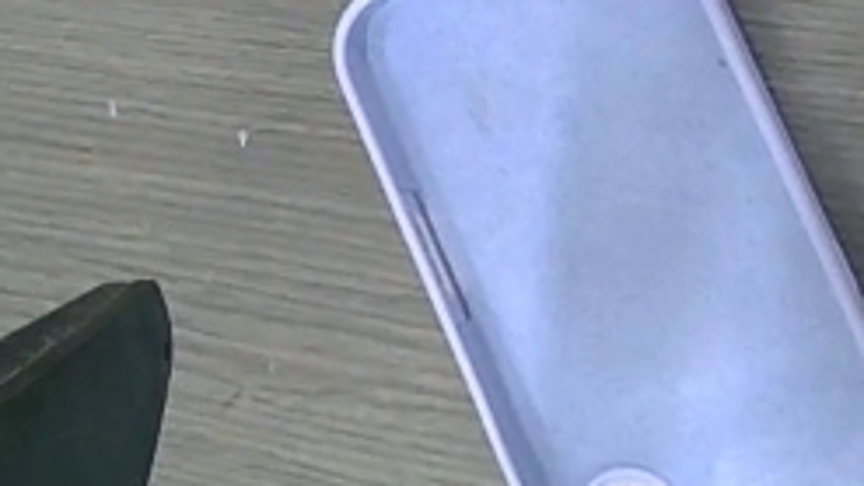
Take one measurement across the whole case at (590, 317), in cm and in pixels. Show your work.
Actual size ~ 7.7 cm
Edge pixels: (464, 372), (824, 218)
Size in pixels = sqrt((824 - 464)**2 + (372 - 218)**2) = 392 px
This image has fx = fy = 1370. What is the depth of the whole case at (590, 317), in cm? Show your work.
Depth = focal length * actual size / size in pixels = 1370 * 7.7 / 392 = 26.9 cm
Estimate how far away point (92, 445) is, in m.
0.129
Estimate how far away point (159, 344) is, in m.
0.155
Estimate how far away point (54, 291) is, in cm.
31.5
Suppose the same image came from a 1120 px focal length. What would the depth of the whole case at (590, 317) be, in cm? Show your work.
Depth = focal length * actual size / size in pixels = 1120 * 7.7 / 392 = 22.0 cm
